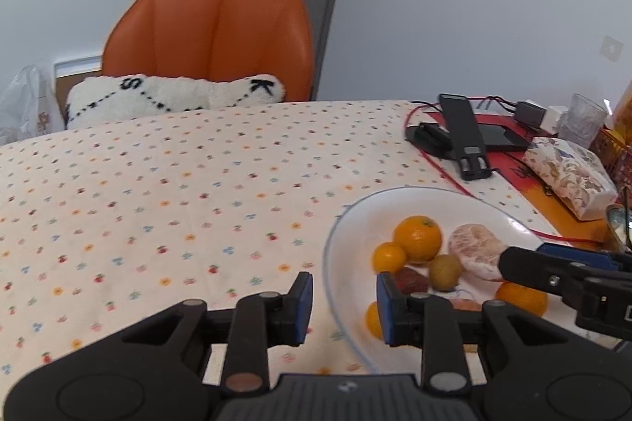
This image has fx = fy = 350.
Input: Which object lies further away from the lens, the white bowl or the white fluffy cushion? Answer in JSON.
Output: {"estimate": "white fluffy cushion"}
Input: Set the gripper width for the small orange fruit seen at (419, 236): how wide is it? Give it in millimeters. Answer in JSON.
Output: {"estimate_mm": 32}
Input: I'm wondering how far the white bowl seen at (370, 221) is from the white fluffy cushion seen at (97, 101). Give it in millimeters. Answer in JSON.
Output: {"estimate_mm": 613}
